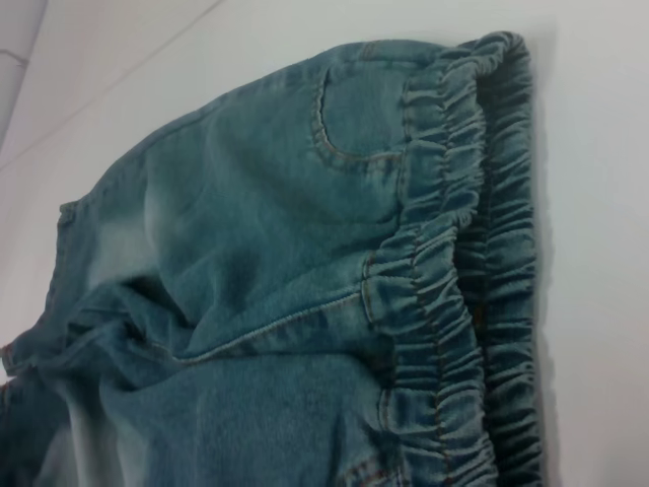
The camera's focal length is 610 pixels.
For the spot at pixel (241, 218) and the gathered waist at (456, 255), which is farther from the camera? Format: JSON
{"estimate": "spot at pixel (241, 218)"}
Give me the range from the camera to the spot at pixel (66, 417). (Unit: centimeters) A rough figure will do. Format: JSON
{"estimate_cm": 44}
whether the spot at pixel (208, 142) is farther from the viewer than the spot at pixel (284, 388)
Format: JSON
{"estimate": true}
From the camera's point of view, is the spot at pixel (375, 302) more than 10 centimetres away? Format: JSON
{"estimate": true}
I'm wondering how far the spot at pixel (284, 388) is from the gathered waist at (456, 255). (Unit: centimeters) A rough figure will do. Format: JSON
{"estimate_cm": 10}
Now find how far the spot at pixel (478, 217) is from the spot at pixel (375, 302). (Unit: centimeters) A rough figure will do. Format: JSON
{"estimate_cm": 5}
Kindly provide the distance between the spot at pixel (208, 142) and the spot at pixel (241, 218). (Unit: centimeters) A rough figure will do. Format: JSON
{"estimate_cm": 9}
